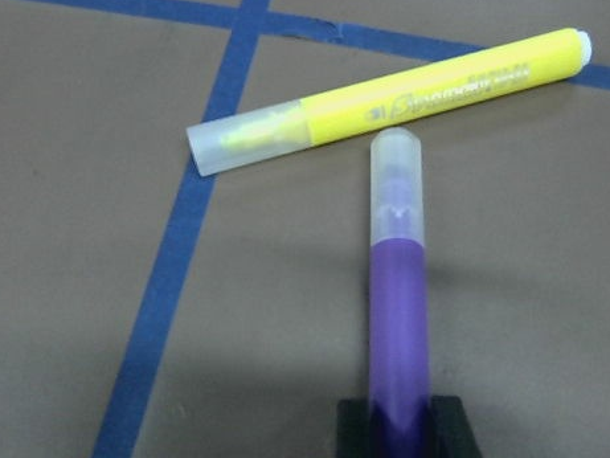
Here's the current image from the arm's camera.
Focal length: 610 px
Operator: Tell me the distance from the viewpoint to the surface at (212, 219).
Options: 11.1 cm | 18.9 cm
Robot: 18.9 cm
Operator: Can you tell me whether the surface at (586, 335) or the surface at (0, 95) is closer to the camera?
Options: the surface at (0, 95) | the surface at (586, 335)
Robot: the surface at (586, 335)
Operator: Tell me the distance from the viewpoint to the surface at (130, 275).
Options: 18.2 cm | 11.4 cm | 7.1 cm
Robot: 18.2 cm
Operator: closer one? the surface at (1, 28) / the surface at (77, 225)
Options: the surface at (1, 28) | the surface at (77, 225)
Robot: the surface at (77, 225)
